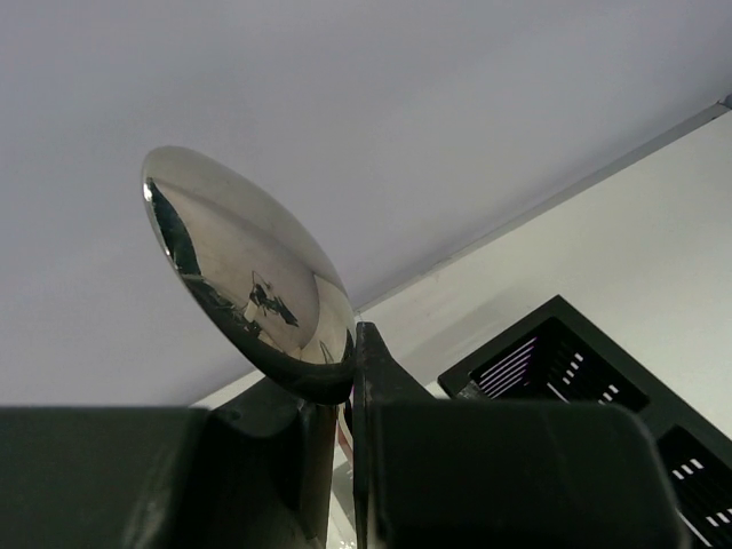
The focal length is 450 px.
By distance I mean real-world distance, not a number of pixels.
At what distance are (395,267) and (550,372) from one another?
195mm

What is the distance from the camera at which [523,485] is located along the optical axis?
0.031 metres

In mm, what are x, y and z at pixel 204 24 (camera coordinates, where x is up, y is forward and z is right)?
(140, 240, -86)

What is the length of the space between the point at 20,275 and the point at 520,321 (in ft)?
1.070

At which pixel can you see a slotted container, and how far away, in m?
(550, 357), 0.334 m

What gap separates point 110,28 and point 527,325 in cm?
29.4

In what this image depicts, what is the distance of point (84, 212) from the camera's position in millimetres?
275

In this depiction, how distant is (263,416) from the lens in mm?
71

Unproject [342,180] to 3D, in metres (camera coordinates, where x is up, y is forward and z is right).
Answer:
(0.083, 0.366, -0.016)

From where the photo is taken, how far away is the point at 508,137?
0.435 meters

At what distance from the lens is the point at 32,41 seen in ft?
0.686

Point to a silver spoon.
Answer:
(246, 275)

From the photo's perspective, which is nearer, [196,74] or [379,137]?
[196,74]

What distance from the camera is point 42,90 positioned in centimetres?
22.4

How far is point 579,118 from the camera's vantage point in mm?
470

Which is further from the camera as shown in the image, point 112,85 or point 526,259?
point 526,259

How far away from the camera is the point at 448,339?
0.446 metres

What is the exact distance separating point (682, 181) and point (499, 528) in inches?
25.29

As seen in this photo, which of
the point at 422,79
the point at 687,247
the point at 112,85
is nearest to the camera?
the point at 112,85
